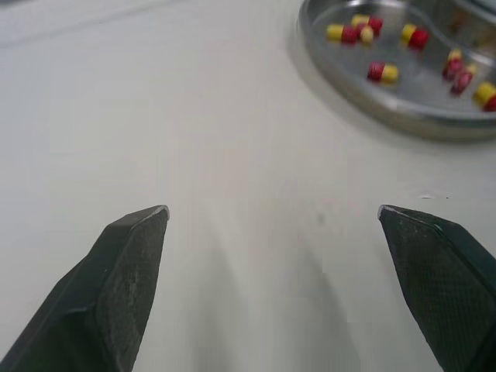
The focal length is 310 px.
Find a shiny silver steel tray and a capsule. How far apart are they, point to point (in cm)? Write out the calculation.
Shiny silver steel tray: pixel (419, 105), depth ≈ 16.7 cm
Capsule: pixel (345, 34), depth ≈ 21.8 cm
Offset across the image ≈ 6.9 cm
Depth offset = 21.8 - 16.7 = 5.1 cm
Straight-line distance = √(offset across the image² + depth offset²) = √(6.9² + 5.1²) = 8.6 cm
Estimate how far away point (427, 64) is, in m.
0.203
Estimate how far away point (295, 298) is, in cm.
12.6
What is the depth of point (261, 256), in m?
0.136
